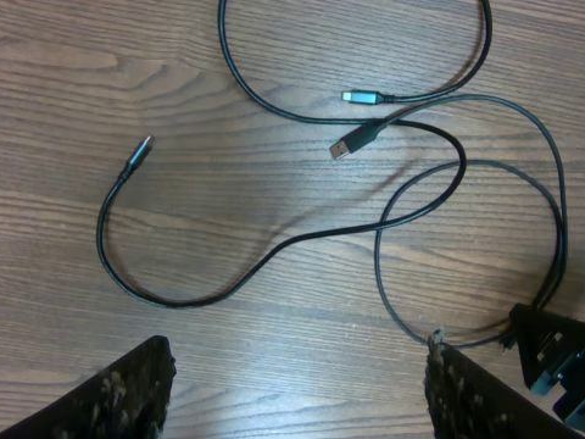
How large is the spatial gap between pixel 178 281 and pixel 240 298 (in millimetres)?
57

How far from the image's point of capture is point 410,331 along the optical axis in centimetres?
37.8

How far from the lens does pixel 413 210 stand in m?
0.356

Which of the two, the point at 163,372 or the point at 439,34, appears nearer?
the point at 163,372

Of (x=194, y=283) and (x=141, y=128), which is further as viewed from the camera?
(x=194, y=283)

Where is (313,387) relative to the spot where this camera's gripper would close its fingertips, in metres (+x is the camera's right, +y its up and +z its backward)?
(0.019, -0.129, -0.289)

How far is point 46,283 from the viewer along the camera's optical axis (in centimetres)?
35.1

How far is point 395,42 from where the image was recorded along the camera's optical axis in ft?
1.077

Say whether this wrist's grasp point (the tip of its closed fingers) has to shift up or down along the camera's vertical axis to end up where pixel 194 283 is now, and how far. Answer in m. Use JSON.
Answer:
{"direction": "down", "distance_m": 0.023}

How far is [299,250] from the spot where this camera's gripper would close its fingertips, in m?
0.262

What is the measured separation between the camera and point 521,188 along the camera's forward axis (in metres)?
0.357

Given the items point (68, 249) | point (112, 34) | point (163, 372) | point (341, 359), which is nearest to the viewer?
point (163, 372)

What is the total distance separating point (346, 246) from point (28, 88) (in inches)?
11.55

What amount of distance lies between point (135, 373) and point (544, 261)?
15.84 inches

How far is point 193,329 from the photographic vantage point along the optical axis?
1.200 ft

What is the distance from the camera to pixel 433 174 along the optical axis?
35.0 centimetres

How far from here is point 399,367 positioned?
1.262ft

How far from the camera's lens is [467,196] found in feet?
1.168

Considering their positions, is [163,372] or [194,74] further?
[194,74]

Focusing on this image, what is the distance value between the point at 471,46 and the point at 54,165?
14.36 inches

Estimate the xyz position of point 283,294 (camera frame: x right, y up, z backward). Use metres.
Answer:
(-0.008, -0.069, -0.364)

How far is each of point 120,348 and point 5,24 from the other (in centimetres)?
28.2

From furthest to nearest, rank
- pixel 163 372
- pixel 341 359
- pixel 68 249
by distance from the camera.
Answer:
pixel 341 359, pixel 68 249, pixel 163 372

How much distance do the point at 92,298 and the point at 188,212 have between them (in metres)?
0.116

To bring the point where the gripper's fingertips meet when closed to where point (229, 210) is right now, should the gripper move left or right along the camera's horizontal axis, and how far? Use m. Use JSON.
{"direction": "left", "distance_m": 0.056}

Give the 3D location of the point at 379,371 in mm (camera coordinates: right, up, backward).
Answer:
(86, -149, -384)

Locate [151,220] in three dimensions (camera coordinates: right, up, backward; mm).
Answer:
(-121, -1, -345)
